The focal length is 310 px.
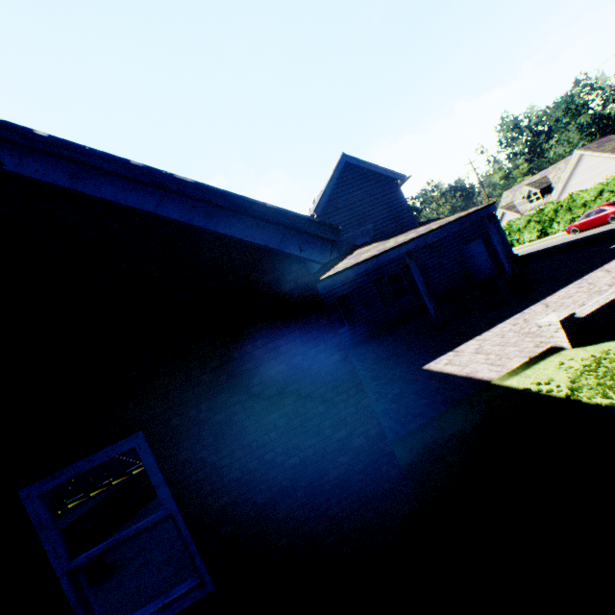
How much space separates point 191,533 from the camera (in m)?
2.82

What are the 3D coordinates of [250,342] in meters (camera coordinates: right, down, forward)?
(-0.57, 0.35, 3.07)

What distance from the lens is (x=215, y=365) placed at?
299 cm

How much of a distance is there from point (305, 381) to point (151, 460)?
1571mm

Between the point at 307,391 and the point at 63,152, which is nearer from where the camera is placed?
the point at 63,152

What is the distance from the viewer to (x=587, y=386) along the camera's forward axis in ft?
15.3

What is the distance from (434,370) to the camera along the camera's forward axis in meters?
7.73

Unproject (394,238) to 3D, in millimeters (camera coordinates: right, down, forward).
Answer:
(3800, -3002, 13438)

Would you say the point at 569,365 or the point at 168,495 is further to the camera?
the point at 569,365

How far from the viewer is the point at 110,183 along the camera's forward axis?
2.46m

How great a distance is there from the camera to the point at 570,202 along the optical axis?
100 ft

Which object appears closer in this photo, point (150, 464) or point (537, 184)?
point (150, 464)

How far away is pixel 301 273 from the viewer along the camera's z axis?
323cm

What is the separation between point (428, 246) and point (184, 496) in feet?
55.9

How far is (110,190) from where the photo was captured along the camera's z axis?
2457mm

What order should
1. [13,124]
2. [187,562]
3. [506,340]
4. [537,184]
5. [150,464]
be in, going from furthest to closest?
[537,184] → [506,340] → [187,562] → [150,464] → [13,124]

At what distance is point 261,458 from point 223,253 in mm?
2062

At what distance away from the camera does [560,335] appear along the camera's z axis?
6184 millimetres

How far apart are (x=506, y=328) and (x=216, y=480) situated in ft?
27.5

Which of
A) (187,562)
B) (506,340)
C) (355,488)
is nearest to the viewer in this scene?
(355,488)

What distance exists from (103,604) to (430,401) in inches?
259

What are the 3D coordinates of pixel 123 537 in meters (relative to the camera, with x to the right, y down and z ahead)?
(-1.62, 2.03, 2.71)

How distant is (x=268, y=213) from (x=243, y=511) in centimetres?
276
